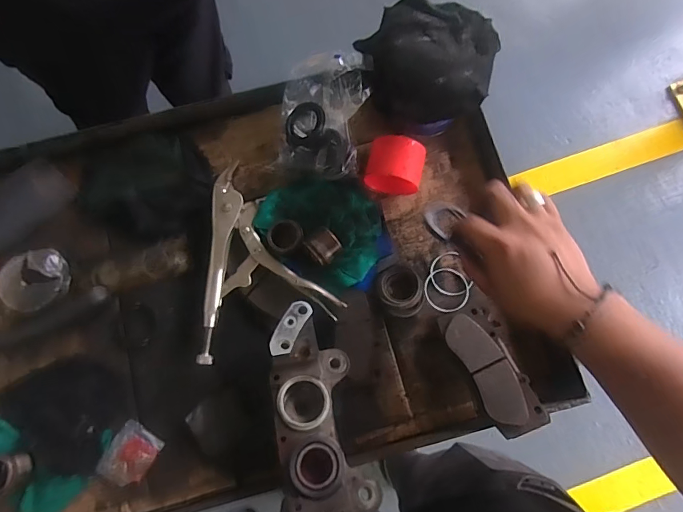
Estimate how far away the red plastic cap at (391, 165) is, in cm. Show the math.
Opposite edges: (365, 166), (424, 166)
Physical span across the line of sight ≈ 7.0 cm
Apparent span = 424 - 365 = 59 px
Focal length ≈ 420 px
Depth = focal length * physical span / apparent span = 420 * 7.0 / 59 = 49.8 cm
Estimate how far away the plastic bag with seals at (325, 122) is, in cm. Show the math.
Opposite edges: (339, 52), (318, 176)
Physical span across the line of sight ≈ 14.9 cm
Apparent span = sqrt((339 - 318)^2 + (176 - 52)^2) = 126 px
Depth = focal length * physical span / apparent span = 420 * 14.9 / 126 = 49.7 cm
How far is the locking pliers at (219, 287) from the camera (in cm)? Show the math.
Opposite edges: (213, 184), (212, 363)
Physical span across the line of sight ≈ 20.9 cm
Apparent span = sqrt((213 - 212)^2 + (363 - 184)^2) = 179 px
Depth = focal length * physical span / apparent span = 420 * 20.9 / 179 = 49.0 cm
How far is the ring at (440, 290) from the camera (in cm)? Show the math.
Opposite edges: (424, 284), (472, 284)
Physical span across the line of sight ≈ 5.6 cm
Apparent span = 472 - 424 = 48 px
Depth = focal length * physical span / apparent span = 420 * 5.6 / 48 = 49.0 cm
